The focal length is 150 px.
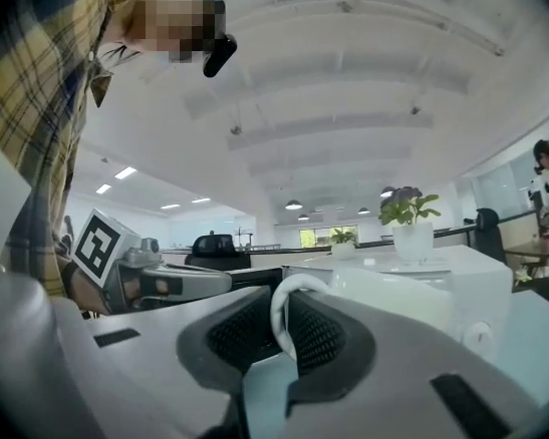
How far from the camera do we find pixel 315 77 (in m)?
1.853

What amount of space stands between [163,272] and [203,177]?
350.7cm

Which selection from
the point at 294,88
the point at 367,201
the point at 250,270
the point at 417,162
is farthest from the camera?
the point at 367,201

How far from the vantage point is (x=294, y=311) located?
0.096 metres

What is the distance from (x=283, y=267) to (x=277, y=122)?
3.455 m

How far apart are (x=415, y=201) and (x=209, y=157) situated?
3715mm

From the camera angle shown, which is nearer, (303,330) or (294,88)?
(303,330)

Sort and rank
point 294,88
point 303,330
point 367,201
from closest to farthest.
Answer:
point 303,330 < point 294,88 < point 367,201

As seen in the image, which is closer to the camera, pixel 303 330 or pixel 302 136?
pixel 303 330

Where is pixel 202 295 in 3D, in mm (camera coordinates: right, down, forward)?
(-81, 85, 152)

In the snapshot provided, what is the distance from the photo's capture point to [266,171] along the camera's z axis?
468.7 cm

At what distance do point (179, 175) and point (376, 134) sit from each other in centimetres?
454.7

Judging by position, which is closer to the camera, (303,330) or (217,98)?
(303,330)

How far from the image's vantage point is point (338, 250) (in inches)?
14.27

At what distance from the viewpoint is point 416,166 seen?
3182 millimetres

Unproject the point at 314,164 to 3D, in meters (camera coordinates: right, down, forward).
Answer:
(1.194, -1.641, 4.253)

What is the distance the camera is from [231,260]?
1.084m

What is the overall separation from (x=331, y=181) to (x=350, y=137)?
6.320 feet

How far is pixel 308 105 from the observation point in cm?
250.1

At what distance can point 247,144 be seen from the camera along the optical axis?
359.5 centimetres

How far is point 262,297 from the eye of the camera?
9.5 cm

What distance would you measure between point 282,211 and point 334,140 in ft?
11.939

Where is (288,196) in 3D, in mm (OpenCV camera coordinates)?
(539, -873, 5743)
